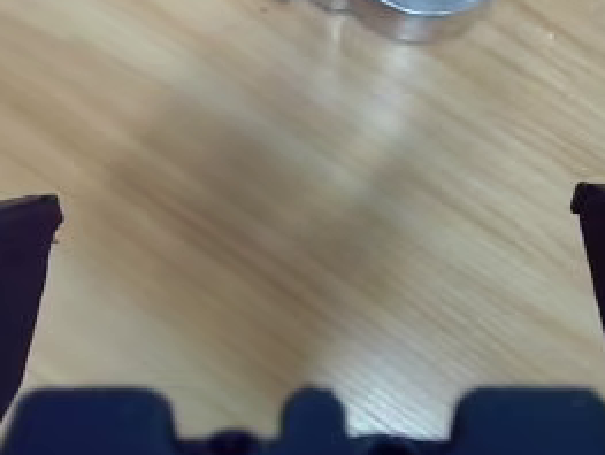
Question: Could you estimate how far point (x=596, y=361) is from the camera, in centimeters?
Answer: 25.5 cm

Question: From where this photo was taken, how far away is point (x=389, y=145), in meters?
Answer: 0.265 m

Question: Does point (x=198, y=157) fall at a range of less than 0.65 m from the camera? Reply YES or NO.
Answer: YES

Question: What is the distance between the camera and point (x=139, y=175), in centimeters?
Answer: 26.3 cm

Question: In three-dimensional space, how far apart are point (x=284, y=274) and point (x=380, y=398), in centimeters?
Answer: 5.9 cm

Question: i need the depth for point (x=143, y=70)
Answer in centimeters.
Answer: 26.8 cm

